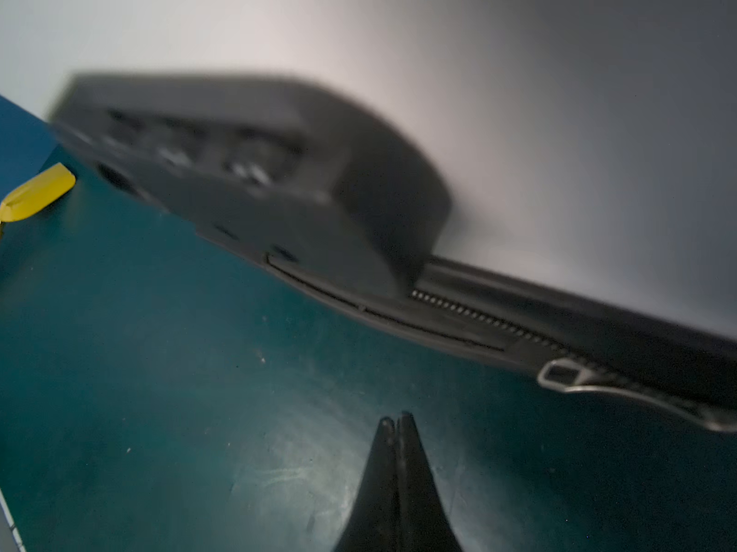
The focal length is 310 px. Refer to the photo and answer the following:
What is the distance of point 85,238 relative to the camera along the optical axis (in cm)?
36.4

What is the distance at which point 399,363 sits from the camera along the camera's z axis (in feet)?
0.613

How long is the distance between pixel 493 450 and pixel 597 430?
49 millimetres

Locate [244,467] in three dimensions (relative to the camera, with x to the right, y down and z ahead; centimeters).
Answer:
(-7.8, 11.4, 21.0)

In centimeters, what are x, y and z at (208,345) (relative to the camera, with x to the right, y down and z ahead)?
(-12.2, 4.9, 25.0)

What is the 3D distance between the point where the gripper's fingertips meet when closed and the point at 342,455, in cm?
10.5

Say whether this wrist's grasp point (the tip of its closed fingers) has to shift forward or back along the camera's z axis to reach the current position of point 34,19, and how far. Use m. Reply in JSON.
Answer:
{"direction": "back", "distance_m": 0.030}

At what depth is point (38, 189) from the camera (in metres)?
0.413

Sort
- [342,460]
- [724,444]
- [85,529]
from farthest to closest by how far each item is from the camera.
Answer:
[85,529]
[342,460]
[724,444]

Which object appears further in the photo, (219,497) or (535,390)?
(219,497)

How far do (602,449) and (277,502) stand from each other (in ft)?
0.581

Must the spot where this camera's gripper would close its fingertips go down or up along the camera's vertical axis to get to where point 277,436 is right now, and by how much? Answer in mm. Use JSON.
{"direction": "down", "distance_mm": 50}

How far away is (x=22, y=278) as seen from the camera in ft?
1.282

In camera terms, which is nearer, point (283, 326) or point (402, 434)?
point (402, 434)

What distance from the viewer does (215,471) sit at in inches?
8.56

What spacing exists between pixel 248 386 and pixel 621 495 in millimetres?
215

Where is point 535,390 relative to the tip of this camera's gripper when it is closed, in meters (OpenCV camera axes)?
(0.080, 0.010, 0.059)

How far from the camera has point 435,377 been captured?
0.177 m

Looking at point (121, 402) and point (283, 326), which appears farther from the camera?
point (121, 402)

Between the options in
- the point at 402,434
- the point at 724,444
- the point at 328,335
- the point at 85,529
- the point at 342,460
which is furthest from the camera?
the point at 85,529

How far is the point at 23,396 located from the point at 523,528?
17.20 inches

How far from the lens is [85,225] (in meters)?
0.373

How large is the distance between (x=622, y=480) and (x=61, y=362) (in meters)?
0.438

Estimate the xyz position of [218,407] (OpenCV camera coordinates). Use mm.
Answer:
(-105, 86, 231)

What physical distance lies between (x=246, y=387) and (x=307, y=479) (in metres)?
0.072

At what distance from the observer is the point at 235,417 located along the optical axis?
0.223m

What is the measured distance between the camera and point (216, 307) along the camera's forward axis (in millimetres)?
258
